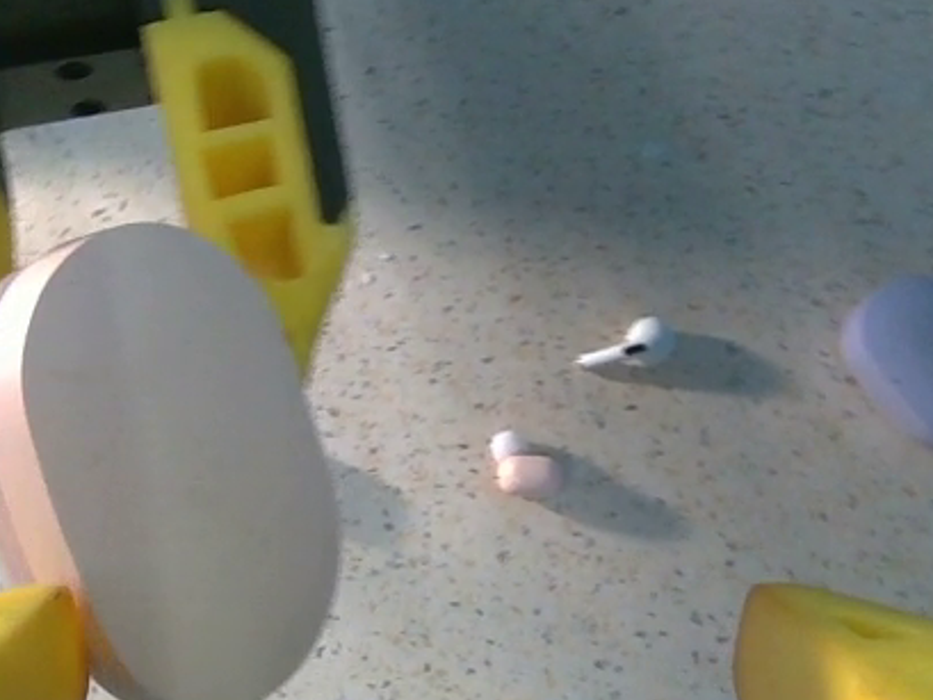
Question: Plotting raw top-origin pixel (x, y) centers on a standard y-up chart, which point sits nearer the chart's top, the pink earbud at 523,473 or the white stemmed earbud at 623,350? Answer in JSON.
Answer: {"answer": "the pink earbud"}

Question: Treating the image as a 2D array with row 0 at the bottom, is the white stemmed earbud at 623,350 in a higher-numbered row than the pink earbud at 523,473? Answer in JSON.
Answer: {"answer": "yes"}

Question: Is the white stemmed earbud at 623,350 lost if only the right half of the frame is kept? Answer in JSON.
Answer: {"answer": "no"}

